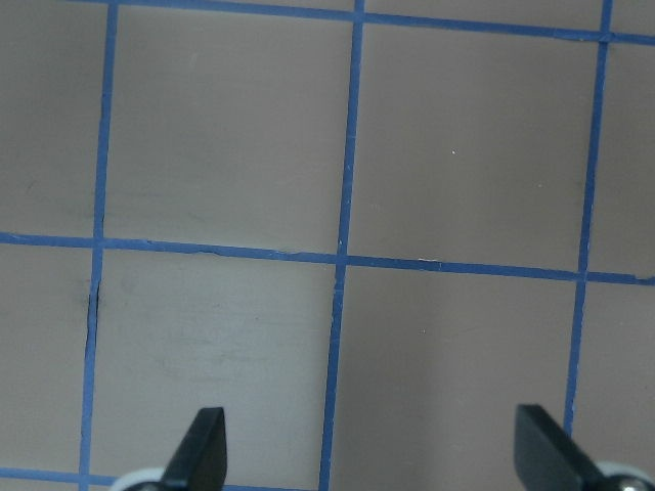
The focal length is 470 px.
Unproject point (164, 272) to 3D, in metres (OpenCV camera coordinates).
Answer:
(-0.166, 0.028, 0.468)

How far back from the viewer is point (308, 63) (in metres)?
0.465

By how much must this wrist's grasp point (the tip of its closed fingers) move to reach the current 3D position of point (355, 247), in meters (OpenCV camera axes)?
(0.011, -0.056, 0.309)

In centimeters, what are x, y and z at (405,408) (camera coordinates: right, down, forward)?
(7.4, 16.4, 47.3)

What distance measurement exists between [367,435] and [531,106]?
36.5cm

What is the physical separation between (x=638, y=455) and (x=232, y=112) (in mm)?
533

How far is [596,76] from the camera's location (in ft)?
1.531

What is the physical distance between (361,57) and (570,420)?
1.372 ft

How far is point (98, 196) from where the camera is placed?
0.466 metres

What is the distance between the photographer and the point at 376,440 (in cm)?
47.4

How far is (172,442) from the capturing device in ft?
1.550

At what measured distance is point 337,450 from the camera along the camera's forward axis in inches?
18.64

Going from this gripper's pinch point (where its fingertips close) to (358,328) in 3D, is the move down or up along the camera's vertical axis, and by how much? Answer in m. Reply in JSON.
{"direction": "down", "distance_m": 0.025}

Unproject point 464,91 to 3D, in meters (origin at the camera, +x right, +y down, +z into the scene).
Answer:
(0.130, -0.151, 0.466)

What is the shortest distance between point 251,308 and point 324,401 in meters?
0.119

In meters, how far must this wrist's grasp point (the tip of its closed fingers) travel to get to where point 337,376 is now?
0.320

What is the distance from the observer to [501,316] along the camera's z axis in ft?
1.547

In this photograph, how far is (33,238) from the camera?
1.530 ft

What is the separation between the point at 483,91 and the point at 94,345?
46.0 centimetres

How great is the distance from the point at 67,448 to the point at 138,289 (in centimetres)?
17.5

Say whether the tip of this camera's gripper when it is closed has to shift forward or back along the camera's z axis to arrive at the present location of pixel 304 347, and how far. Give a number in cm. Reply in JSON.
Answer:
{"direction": "forward", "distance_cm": 31.1}

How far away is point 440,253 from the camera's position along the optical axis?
0.470 metres
